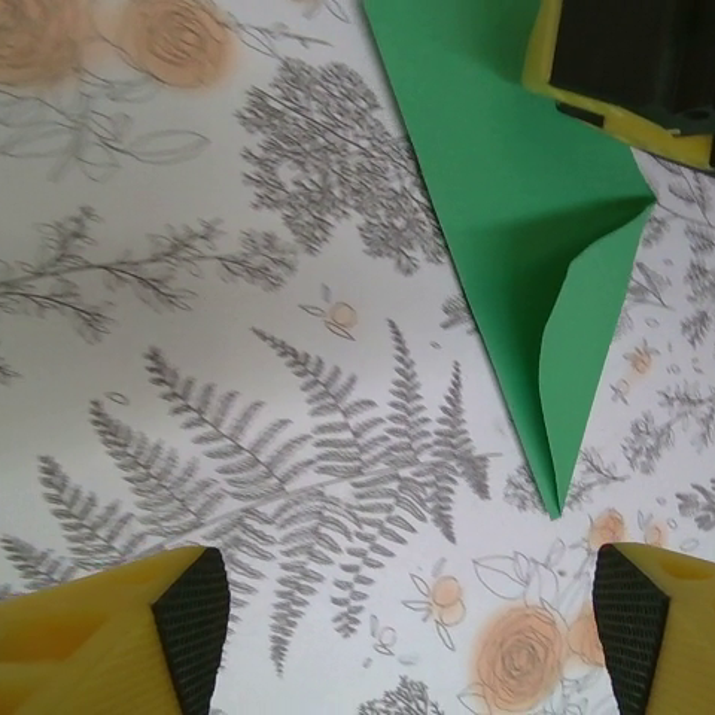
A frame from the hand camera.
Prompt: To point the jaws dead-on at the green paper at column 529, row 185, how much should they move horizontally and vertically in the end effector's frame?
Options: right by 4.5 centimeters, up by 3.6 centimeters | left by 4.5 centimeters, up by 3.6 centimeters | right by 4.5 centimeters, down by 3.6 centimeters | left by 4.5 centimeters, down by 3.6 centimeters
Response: right by 4.5 centimeters, up by 3.6 centimeters

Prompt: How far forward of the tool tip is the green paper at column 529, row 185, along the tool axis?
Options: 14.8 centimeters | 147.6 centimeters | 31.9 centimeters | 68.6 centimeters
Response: 14.8 centimeters

